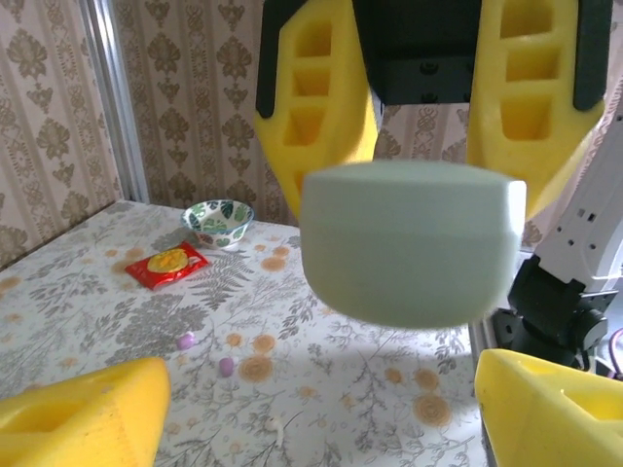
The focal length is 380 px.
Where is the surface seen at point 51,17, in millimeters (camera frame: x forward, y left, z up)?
(621, 436, 357)

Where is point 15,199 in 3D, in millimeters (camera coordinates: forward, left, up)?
(609, 487, 56)

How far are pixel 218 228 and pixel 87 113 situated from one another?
340 mm

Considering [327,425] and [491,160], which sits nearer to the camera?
[491,160]

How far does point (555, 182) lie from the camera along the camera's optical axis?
0.082 metres

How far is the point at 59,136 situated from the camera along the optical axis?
672 millimetres

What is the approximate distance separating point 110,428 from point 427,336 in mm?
484

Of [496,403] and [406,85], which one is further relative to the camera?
[406,85]

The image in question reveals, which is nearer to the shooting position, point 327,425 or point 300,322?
point 327,425

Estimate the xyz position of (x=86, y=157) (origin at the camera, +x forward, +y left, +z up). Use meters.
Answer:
(0.733, 0.446, 0.150)

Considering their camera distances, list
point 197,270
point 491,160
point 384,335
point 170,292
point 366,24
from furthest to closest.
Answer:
point 197,270 → point 170,292 → point 384,335 → point 366,24 → point 491,160

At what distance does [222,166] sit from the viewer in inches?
31.08

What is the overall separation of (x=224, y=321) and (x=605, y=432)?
1.608 feet

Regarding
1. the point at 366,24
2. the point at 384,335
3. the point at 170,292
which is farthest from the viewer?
the point at 170,292

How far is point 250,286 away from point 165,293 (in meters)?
0.124

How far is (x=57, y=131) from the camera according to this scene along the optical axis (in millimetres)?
666

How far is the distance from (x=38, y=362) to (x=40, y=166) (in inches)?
14.37

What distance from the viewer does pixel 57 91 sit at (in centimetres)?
65.4

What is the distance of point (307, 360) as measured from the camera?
46.2 centimetres

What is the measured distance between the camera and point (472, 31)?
0.120m

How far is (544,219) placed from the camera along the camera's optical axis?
26.75 inches

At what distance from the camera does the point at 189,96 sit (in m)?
0.735

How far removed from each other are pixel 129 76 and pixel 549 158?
83.7 centimetres
